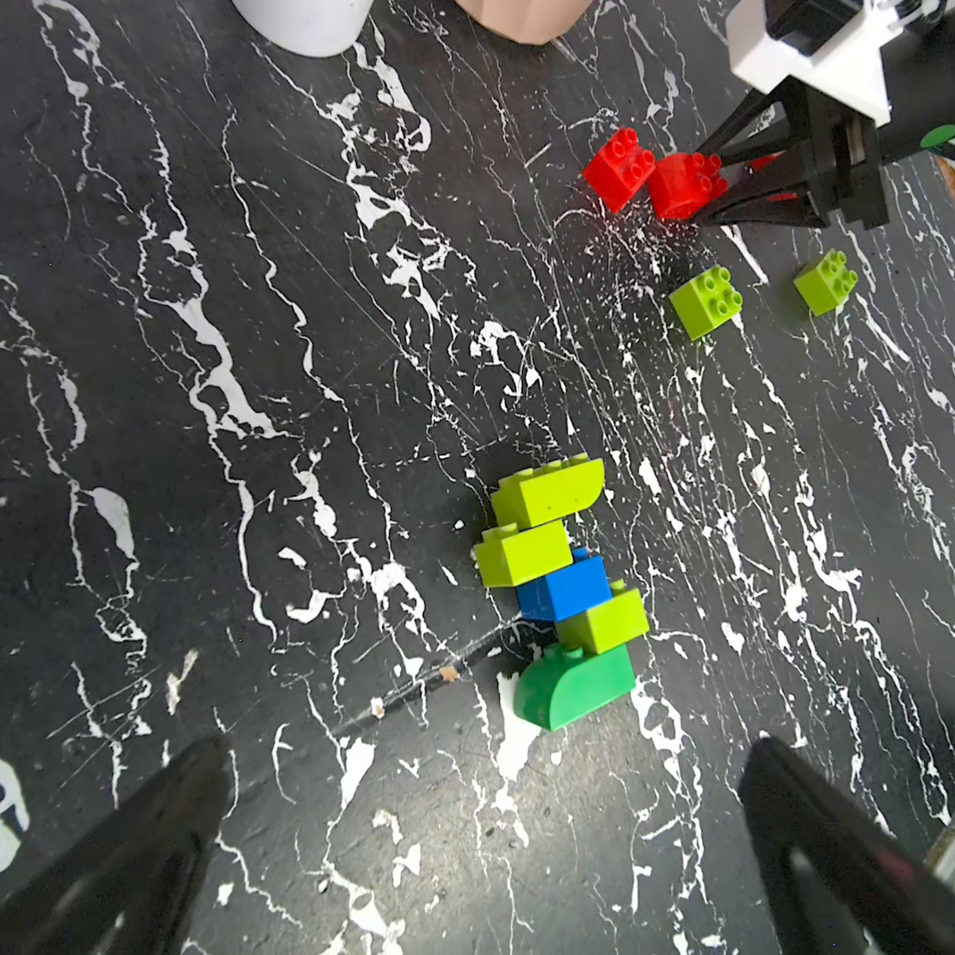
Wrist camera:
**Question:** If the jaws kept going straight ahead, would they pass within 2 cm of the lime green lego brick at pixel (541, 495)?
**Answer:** no

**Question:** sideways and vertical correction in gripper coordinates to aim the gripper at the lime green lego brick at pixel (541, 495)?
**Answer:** It's 0.9 in to the right and 1.1 in down.

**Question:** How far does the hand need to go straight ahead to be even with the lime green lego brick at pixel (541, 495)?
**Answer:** Estimated 5.5 in.

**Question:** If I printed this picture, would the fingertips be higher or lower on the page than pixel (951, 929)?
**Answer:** The fingertips are higher in the picture.

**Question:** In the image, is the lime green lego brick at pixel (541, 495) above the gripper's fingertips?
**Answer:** Yes.

